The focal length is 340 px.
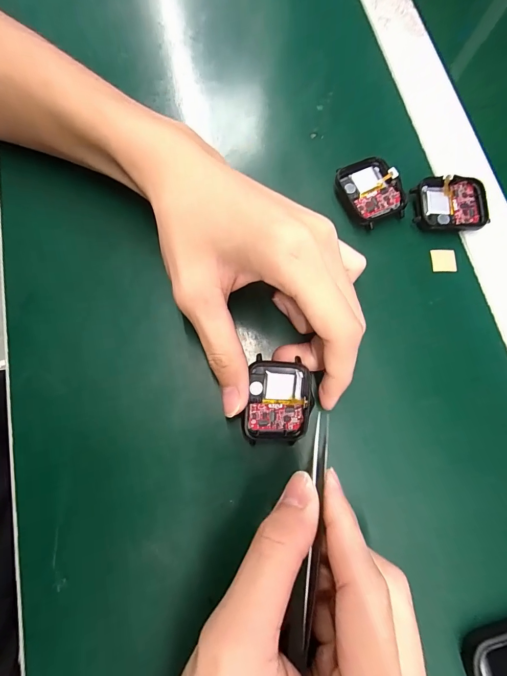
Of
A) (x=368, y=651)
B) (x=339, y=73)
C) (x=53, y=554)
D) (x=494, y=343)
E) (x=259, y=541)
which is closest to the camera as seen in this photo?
(x=368, y=651)

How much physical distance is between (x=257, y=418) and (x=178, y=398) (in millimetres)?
56

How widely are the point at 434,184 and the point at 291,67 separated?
67.7 centimetres

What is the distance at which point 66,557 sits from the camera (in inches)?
7.51

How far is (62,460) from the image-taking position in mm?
205

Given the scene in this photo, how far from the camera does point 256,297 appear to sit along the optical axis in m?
0.22

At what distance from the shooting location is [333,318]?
0.15 meters

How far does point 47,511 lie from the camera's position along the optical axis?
0.643 feet

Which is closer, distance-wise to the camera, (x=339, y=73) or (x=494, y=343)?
(x=494, y=343)

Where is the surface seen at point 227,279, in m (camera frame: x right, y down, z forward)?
(-0.013, -0.030, 0.171)

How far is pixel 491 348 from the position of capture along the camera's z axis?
8.37 inches

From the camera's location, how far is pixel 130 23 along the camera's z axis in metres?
0.27

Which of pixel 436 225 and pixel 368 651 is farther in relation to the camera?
pixel 436 225

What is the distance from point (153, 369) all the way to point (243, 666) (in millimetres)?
144

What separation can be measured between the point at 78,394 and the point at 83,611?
11.5 cm

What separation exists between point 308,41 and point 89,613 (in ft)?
2.92

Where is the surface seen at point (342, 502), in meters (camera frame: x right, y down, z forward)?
(0.039, 0.073, 0.150)

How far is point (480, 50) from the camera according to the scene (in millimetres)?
703

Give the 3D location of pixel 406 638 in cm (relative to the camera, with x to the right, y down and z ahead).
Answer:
(5.6, 11.0, 12.4)

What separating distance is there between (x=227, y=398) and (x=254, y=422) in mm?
22

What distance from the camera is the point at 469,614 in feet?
0.58

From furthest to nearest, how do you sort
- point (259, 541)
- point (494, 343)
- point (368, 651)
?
point (494, 343)
point (259, 541)
point (368, 651)

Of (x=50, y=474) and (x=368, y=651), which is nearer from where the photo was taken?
(x=368, y=651)
